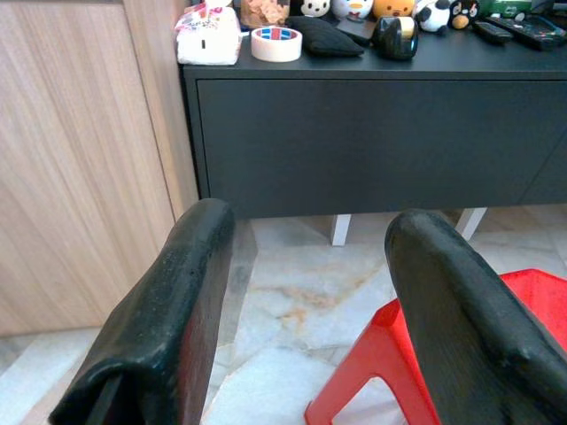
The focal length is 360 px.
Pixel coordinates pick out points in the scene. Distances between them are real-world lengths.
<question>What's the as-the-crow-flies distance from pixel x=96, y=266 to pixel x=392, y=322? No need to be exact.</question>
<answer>Looks like 51 cm.</answer>
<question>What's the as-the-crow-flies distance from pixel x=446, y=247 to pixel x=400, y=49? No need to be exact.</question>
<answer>Looks like 68 cm.</answer>
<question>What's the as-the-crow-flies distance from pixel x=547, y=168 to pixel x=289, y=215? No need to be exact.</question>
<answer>Looks like 62 cm.</answer>
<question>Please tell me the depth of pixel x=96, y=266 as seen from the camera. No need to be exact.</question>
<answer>Approximately 63 cm.</answer>
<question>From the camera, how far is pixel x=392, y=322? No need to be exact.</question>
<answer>I'd estimate 41 cm.</answer>
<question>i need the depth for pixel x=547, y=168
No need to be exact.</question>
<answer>Pixel x=547, y=168 sits about 85 cm away.</answer>
